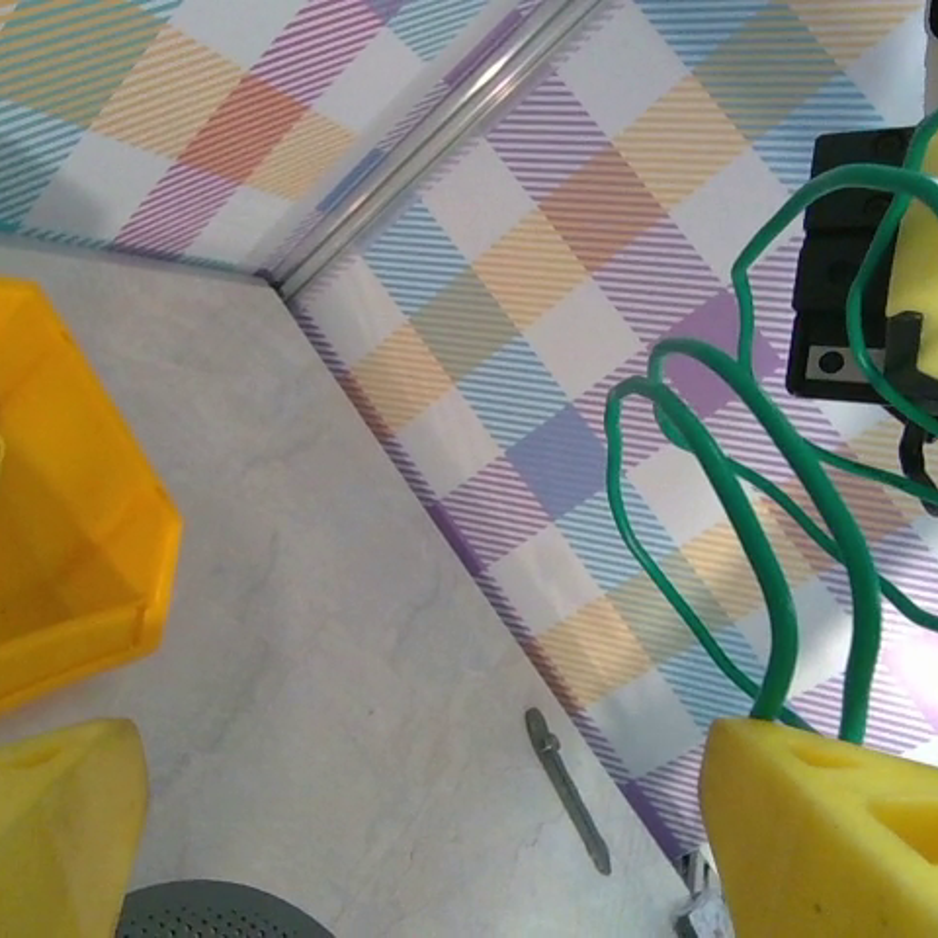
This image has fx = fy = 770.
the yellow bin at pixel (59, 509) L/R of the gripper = Left.
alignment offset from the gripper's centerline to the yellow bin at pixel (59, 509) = Left 6.7 inches, down 4.0 inches.
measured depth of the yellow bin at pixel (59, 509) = 14.2 inches.
